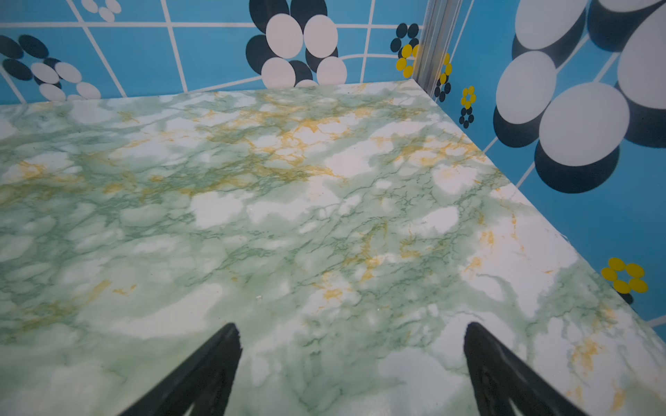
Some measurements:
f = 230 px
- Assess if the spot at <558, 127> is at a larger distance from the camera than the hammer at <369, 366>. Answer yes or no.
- Not in view.
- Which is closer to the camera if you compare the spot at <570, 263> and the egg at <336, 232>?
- Can't see any egg.
- Camera-wise, the spot at <592, 306> or the spot at <101, 389>, which is closer?
- The spot at <101, 389>.
- How far is the table at <351, 326> from where the picture was taken?
- 15.6 centimeters.
